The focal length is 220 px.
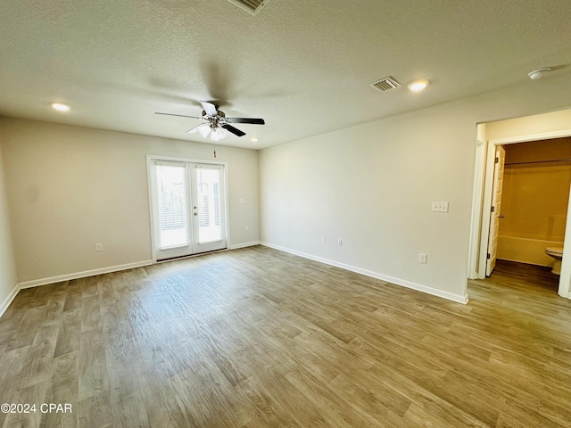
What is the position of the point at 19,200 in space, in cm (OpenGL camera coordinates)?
(-395, 20, -332)

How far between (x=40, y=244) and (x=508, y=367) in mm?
5891

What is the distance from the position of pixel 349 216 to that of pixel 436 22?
2.85 metres

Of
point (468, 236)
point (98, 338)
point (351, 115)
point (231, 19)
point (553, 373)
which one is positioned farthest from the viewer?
point (351, 115)

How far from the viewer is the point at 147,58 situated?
72.7 inches

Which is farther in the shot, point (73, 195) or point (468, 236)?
point (73, 195)

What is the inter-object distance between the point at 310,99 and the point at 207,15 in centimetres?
152

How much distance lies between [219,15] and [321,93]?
1.39 meters

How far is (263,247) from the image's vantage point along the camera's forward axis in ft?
19.2

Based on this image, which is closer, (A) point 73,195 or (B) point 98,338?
(B) point 98,338

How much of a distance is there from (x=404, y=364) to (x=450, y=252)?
173 centimetres

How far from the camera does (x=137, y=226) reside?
14.2 ft

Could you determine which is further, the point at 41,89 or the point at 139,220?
the point at 139,220

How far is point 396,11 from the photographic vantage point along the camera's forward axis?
4.51 ft

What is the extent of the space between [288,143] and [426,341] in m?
4.25

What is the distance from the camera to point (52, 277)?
3.58 metres

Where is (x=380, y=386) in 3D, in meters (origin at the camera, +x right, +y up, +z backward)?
(0.70, -1.27, -1.64)

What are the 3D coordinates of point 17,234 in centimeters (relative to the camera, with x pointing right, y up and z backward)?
(-399, -31, -333)

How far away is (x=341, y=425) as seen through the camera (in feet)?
4.46

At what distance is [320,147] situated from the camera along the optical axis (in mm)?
4371

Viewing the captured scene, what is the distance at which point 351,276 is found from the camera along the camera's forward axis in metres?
3.75

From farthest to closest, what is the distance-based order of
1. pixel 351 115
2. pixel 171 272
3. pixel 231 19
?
pixel 171 272 → pixel 351 115 → pixel 231 19

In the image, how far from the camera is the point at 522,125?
3.14 metres
